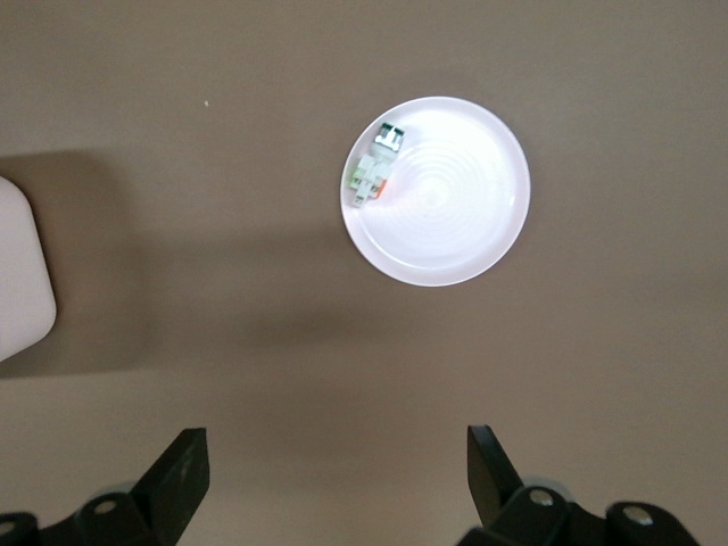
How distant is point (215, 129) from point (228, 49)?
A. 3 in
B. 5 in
A
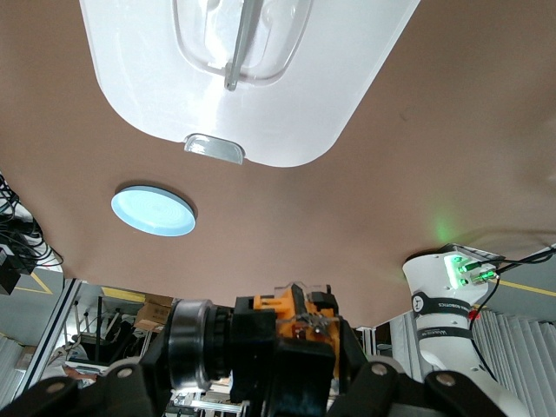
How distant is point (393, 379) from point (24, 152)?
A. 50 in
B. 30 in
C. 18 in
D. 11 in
B
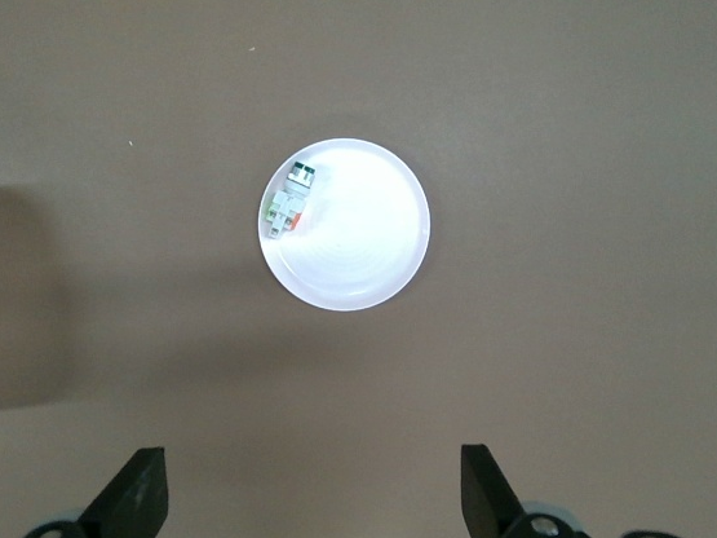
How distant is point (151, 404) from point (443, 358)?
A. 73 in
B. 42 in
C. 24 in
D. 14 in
D
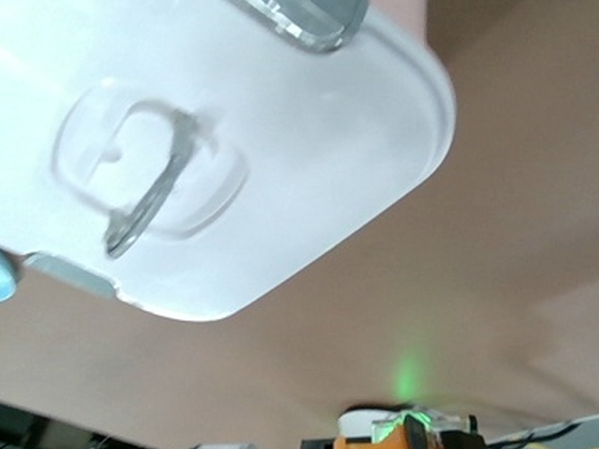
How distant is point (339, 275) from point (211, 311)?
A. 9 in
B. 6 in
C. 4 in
A
